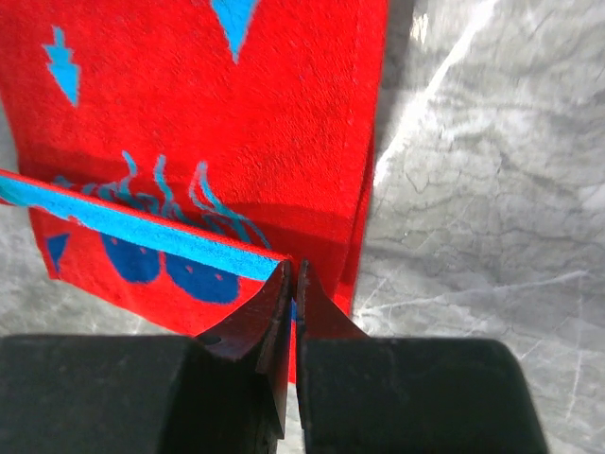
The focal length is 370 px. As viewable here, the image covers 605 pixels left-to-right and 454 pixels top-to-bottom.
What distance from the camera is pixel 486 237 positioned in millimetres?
145

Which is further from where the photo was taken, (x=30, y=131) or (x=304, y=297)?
(x=30, y=131)

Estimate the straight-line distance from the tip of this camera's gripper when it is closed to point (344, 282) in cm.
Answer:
3.6

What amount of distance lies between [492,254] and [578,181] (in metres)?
0.039

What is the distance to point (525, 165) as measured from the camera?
0.427 ft

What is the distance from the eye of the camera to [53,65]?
0.206 meters

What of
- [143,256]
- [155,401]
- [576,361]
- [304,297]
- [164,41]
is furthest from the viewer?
[143,256]

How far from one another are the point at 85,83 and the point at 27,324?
0.285m

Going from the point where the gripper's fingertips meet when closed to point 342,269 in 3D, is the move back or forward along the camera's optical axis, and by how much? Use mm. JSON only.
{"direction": "forward", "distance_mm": 23}

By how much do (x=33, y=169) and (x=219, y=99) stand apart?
174 mm

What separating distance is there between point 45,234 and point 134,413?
12.22 inches

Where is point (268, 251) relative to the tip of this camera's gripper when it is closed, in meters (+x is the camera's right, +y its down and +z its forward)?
(-0.012, -0.007, 0.011)

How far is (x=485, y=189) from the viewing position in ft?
0.455

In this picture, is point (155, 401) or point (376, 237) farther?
point (376, 237)

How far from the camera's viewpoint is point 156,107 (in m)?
0.184

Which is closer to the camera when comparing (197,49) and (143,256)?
(197,49)

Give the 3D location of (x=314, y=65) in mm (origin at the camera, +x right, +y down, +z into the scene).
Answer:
(2, -61, 142)

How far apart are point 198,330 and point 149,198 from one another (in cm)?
8.9

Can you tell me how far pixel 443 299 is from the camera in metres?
0.161

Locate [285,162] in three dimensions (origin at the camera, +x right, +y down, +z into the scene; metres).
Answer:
(-0.011, -0.027, 0.163)

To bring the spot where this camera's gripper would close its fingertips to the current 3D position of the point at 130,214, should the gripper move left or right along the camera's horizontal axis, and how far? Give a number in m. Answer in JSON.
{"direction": "left", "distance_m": 0.085}

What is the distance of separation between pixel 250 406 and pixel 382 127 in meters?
0.118

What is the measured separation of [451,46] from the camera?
0.418ft

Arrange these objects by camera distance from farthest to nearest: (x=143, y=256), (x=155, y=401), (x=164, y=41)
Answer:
1. (x=143, y=256)
2. (x=164, y=41)
3. (x=155, y=401)

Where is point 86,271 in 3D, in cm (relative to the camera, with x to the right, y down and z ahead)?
(-16.5, 3.5, 27.3)

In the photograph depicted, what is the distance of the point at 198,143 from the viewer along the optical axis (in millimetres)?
180

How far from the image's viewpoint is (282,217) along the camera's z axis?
17.3 centimetres
